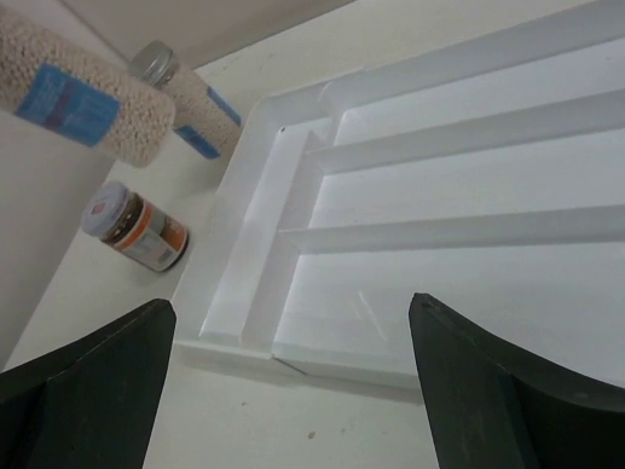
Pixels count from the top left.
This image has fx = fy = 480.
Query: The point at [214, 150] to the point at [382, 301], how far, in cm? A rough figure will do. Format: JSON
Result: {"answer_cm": 26}
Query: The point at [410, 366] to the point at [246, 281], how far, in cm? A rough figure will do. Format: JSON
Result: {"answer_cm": 19}
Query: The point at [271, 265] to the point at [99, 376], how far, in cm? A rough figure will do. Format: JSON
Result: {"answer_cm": 28}
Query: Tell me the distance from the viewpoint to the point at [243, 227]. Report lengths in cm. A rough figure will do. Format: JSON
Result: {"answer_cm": 47}
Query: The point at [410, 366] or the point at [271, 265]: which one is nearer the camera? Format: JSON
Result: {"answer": "point at [410, 366]"}
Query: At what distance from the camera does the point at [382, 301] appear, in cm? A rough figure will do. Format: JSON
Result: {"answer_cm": 33}
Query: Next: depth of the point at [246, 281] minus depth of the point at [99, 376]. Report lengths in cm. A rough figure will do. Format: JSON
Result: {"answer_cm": 34}
